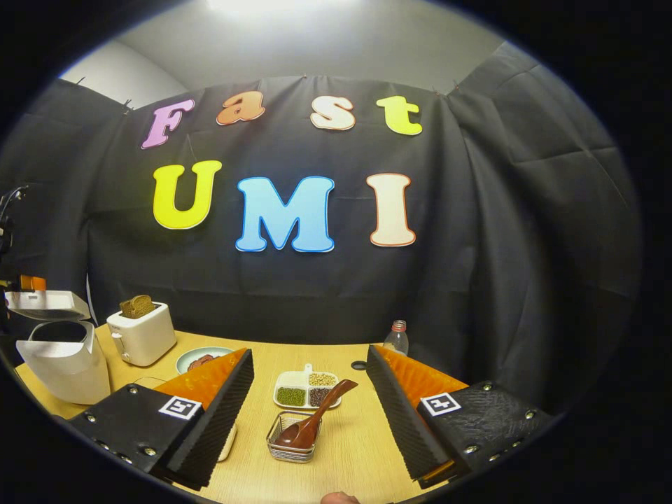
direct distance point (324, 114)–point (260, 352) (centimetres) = 105.6
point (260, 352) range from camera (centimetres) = 61.2
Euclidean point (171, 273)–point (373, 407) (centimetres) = 86.0
